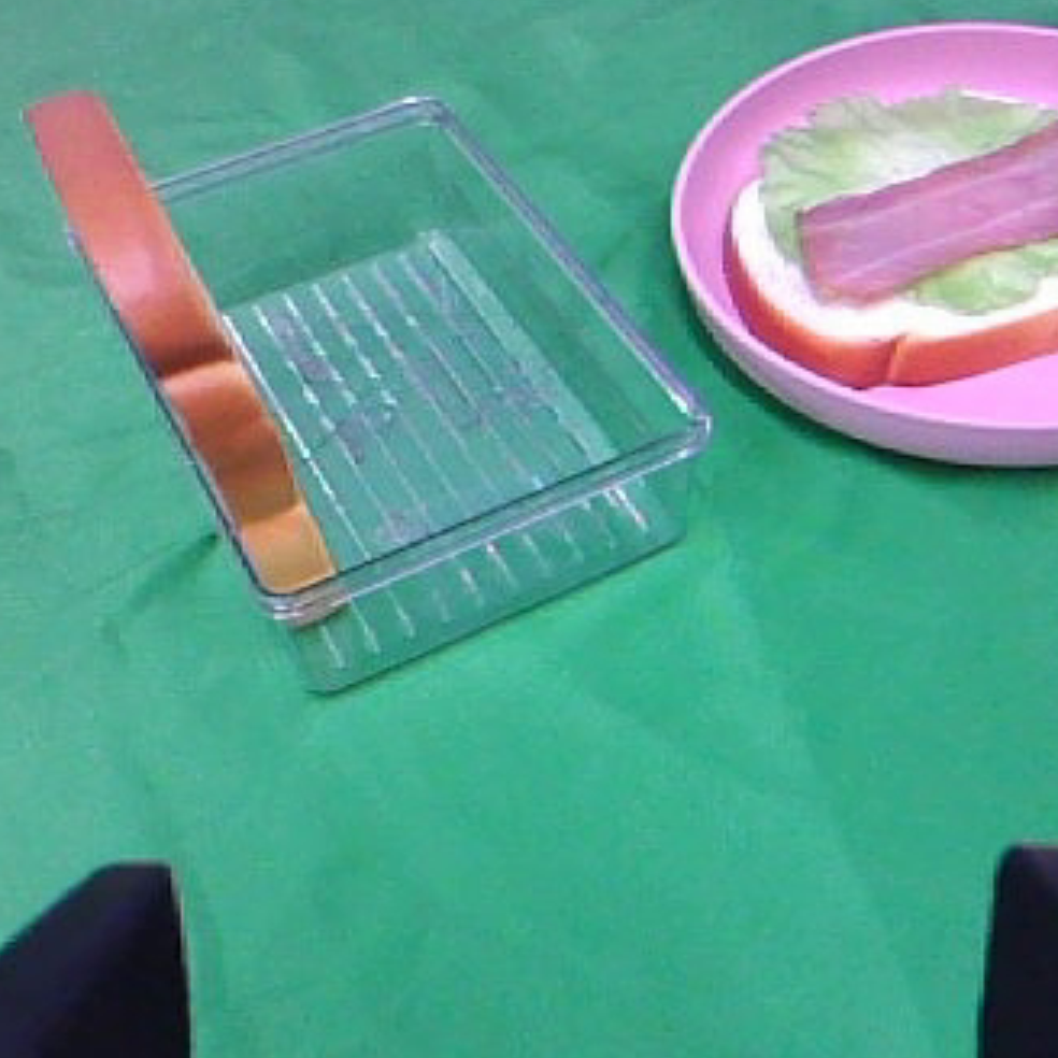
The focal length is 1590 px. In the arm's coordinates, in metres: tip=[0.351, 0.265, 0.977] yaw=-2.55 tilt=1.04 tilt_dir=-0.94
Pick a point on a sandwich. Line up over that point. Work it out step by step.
Sandwich: pixel (946, 233)
Going straight down, the gripper lands: below the picture
Error right in the picture ≈ 0.109 m
Error up in the picture ≈ 0.339 m
Picture right, in the arm's axes = (cos(yaw), sin(yaw)) = (cos(-2.55), sin(-2.55)) = (-0.830, -0.558)
Picture up, in the arm's axes = (-sin(yaw), cos(yaw)) = (0.558, -0.830)
Move = error right × picture right + error up × picture up = 0.109 × (-0.830, -0.558) + 0.339 × (0.558, -0.830) = (0.099, -0.342) m
Goal = tip + move = (0.351, 0.265) + (0.099, -0.342) = (0.450, -0.077) m
Distance to move = √(0.099² + (-0.342)²) = 0.356 m
Lined up already (within 0.02 m)? 0.356 ≥ 0.02, so no
